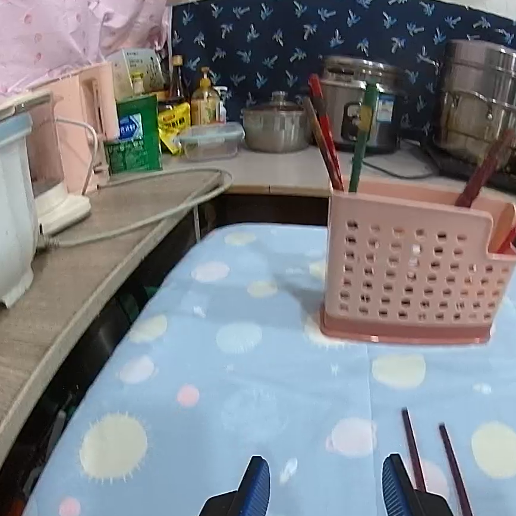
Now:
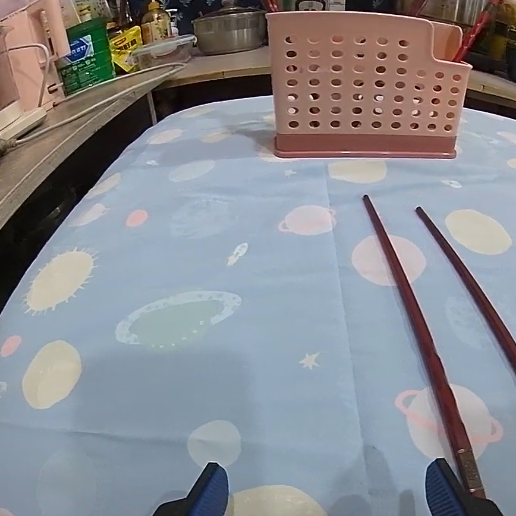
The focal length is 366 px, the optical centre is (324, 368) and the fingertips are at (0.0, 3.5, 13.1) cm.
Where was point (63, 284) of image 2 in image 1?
[118, 455]
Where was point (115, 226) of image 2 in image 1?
[166, 397]
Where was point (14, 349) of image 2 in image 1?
[74, 515]
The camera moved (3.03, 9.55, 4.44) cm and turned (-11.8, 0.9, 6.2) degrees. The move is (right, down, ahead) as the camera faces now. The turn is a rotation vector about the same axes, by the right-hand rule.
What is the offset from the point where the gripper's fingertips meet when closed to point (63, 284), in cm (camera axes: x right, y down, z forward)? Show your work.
Match in image 1: (118, 455)
Lens distortion: too large to triangulate
Depth by eye ≈ 21.3 cm
Right of the camera ≈ -19.1 cm
Down from the camera ≈ -6.1 cm
From the fingertips = (right, down, depth) − fingertips = (-19.1, -6.1, 21.3) − (0.0, 3.5, 13.1) = (-19.1, -9.6, 8.2) cm
Between the fingers? no
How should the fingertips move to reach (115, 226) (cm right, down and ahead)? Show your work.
Match in image 1: (166, 397)
Lens distortion: too large to triangulate
Depth by eye ≈ 24.8 cm
Right of the camera ≈ -17.2 cm
Down from the camera ≈ -11.6 cm
From the fingertips = (right, down, depth) − fingertips = (-17.2, -11.6, 24.8) − (0.0, 3.5, 13.1) = (-17.2, -15.1, 11.7) cm
Between the fingers? no
